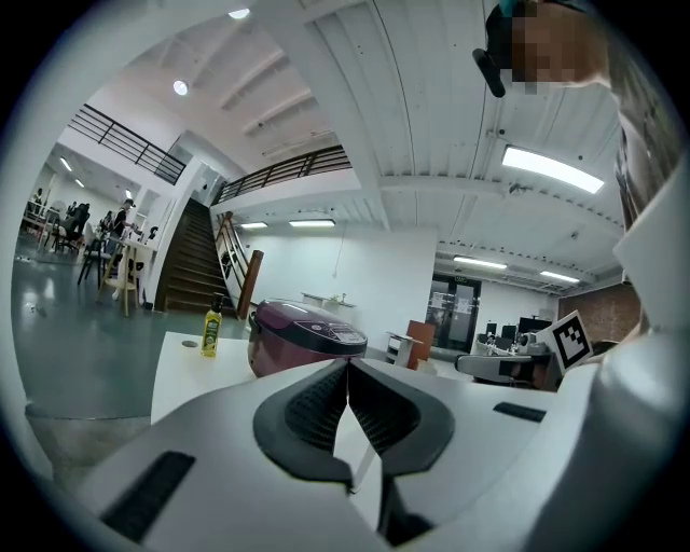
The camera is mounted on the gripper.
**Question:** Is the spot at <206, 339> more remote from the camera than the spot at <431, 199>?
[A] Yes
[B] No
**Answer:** [B]

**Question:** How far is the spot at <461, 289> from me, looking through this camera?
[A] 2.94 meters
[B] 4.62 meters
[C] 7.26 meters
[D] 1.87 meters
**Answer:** [B]

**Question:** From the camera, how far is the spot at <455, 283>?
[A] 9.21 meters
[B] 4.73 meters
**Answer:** [B]

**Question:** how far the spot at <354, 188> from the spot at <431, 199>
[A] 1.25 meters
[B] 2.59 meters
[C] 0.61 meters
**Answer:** [A]

